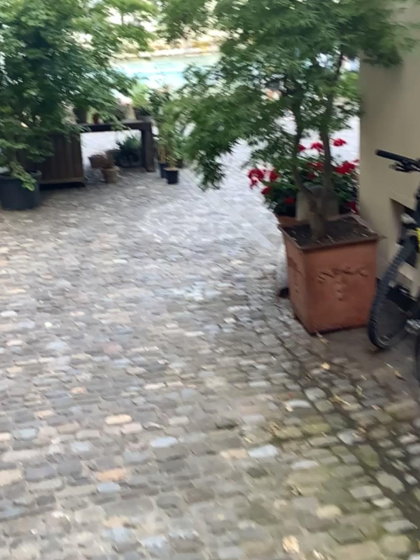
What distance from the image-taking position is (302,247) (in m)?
4.25

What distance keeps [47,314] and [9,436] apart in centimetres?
164

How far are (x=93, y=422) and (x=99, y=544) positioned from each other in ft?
2.88

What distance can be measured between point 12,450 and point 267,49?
7.08ft

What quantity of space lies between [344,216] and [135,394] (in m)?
1.79

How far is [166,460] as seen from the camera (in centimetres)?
301

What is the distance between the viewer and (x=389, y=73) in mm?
4286

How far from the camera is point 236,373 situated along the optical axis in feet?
12.5

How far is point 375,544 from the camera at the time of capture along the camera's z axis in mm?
2451

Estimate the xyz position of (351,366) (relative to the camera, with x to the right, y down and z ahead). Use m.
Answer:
(0.72, 0.44, 3.80)

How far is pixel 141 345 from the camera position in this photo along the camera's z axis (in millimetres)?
4245

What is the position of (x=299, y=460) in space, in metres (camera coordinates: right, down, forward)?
(0.35, 0.70, 2.97)

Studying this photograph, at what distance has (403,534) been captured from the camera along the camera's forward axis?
249cm

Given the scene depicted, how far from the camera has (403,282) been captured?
3933 millimetres

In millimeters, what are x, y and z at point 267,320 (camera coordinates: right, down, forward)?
(354, 250, 4586)

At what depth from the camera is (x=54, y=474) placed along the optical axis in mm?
2960
